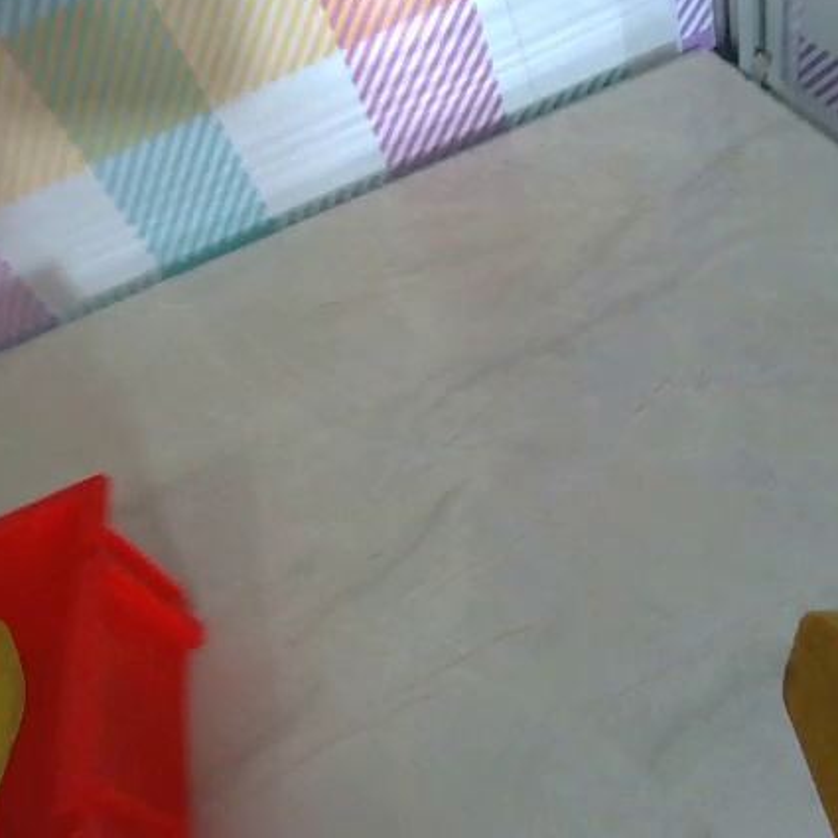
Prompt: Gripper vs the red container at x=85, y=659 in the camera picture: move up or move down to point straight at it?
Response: down

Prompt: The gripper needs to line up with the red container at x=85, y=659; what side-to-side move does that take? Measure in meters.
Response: left: 0.096

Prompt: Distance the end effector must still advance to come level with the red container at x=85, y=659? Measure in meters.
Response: 0.107

